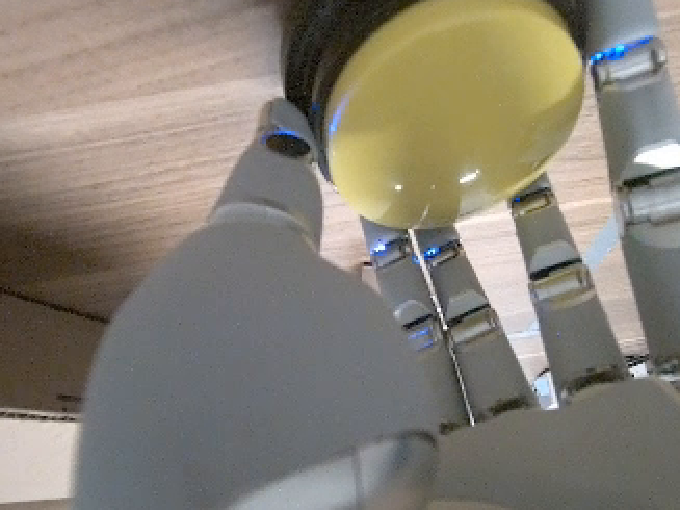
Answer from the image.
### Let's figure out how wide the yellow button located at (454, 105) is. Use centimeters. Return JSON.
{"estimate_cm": 6.3}

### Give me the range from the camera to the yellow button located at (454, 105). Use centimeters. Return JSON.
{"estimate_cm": 11.2}

